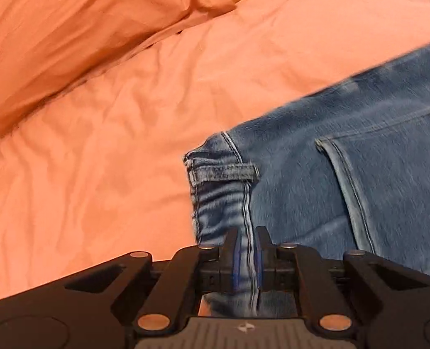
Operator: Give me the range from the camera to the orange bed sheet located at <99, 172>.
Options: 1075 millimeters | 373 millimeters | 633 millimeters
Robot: 373 millimeters
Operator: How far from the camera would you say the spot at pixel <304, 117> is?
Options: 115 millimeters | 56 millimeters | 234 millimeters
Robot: 234 millimeters
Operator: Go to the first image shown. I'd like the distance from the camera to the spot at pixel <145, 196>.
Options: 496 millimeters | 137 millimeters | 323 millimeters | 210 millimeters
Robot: 323 millimeters
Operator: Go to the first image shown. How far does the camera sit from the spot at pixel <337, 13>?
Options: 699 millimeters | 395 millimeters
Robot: 395 millimeters
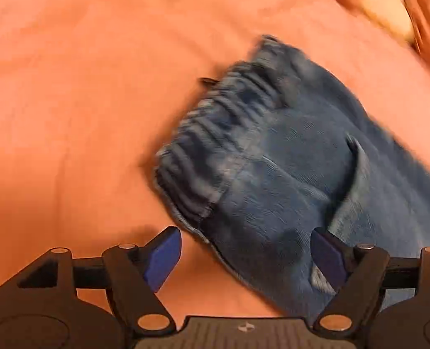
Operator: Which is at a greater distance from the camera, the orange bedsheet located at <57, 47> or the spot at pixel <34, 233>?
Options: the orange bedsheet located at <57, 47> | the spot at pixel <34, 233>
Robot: the orange bedsheet located at <57, 47>
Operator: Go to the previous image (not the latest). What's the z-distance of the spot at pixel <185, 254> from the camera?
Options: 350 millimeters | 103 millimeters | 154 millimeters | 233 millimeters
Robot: 103 millimeters
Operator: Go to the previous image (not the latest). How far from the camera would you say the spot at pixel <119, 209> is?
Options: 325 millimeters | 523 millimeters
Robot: 325 millimeters
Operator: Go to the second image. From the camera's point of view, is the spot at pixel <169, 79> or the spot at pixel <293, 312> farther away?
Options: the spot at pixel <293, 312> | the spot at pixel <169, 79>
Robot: the spot at pixel <169, 79>
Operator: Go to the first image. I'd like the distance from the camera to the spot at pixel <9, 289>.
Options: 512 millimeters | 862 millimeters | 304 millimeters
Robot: 304 millimeters
